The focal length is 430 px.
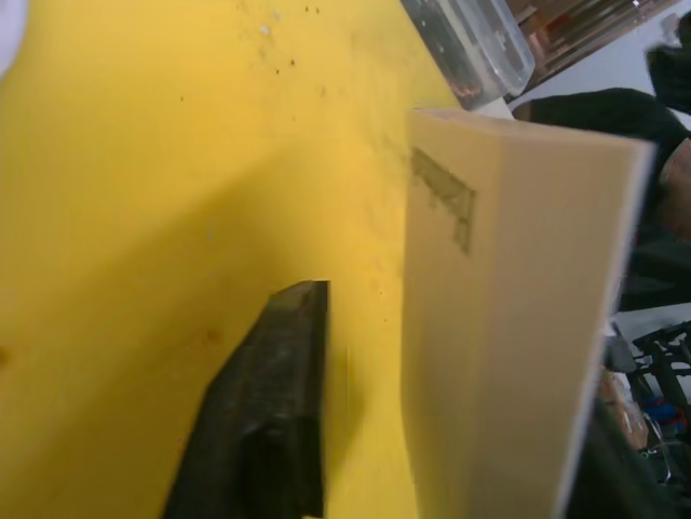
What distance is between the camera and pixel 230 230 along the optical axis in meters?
0.12

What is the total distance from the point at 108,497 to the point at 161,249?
0.174 feet

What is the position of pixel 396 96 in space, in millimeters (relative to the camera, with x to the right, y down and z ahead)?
(28, -92, 240)

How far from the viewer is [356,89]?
0.681 feet

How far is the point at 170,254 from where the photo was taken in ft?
0.34

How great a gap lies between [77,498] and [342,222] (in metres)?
0.12

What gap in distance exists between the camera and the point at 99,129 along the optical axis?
0.335 feet

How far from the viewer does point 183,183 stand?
0.376 ft

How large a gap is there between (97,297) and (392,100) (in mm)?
191

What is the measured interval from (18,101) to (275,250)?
7.1 centimetres

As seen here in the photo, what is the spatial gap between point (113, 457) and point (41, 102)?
0.256 ft

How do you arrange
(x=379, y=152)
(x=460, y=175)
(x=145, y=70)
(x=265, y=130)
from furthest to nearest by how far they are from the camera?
(x=379, y=152), (x=265, y=130), (x=145, y=70), (x=460, y=175)

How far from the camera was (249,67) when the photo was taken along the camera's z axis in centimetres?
15.3

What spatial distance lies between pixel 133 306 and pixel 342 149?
0.11m

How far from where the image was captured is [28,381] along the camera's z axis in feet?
0.25

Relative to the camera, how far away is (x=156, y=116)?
116 mm

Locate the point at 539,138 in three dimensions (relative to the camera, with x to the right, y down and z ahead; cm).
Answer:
(2.1, -1.3, 4.7)

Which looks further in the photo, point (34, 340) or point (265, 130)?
point (265, 130)

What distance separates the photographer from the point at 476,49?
32.6 centimetres

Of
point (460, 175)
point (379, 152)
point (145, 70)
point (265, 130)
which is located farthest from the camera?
point (379, 152)

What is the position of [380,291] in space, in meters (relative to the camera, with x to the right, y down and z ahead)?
(0.013, 0.012, 0.168)

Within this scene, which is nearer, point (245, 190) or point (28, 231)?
point (28, 231)

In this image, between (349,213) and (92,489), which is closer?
(92,489)
